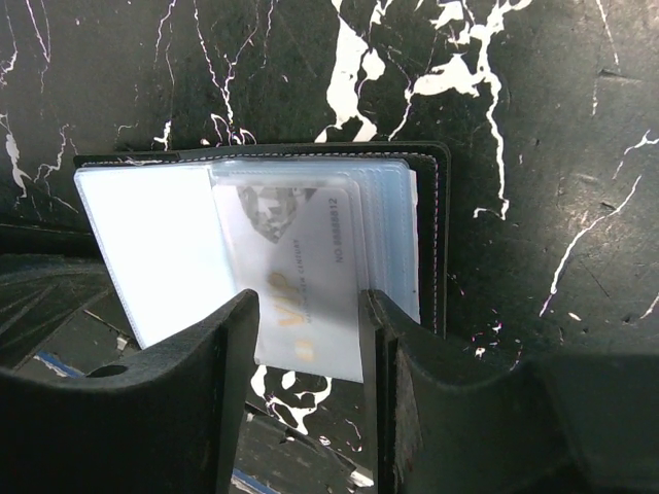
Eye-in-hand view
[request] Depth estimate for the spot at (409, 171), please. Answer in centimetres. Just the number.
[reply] 12.5
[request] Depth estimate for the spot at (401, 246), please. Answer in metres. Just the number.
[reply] 0.137
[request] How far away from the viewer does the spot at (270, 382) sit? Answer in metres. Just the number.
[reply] 0.212
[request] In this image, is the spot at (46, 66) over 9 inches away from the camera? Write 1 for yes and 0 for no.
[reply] 0
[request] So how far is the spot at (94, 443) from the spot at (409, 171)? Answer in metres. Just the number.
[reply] 0.104
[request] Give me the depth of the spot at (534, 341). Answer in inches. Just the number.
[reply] 5.8
